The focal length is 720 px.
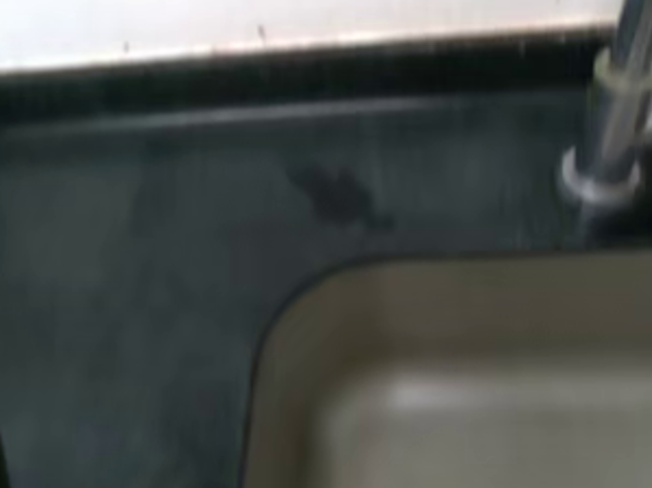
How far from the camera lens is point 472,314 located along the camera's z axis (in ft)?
1.679

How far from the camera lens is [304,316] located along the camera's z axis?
18.51 inches

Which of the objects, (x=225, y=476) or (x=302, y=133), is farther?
(x=302, y=133)

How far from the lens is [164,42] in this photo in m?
0.509

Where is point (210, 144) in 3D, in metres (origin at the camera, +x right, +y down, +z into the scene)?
(-0.085, -0.073, 0.528)

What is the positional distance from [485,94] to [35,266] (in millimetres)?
337

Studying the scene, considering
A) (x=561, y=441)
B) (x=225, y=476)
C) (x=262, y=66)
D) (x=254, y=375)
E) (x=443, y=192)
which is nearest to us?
(x=225, y=476)

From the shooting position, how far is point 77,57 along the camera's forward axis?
523 millimetres

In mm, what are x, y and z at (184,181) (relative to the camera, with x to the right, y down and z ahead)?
(-100, -44, 512)

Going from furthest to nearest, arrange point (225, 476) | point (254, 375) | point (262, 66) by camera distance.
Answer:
point (262, 66), point (254, 375), point (225, 476)

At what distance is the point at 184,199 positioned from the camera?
50.4 cm

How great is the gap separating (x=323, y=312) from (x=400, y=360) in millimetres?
115

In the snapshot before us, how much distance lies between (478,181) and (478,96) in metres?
0.077

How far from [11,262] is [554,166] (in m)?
0.375

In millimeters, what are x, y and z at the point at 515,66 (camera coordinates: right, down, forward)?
(134, -126, 498)

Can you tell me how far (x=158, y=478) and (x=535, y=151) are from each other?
31.7 cm

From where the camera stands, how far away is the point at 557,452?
540mm

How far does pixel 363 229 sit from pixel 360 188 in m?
0.034

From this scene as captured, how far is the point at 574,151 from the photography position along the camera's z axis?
470 mm

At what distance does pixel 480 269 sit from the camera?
18.16 inches

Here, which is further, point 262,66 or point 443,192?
point 262,66

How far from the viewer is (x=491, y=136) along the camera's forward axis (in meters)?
0.497
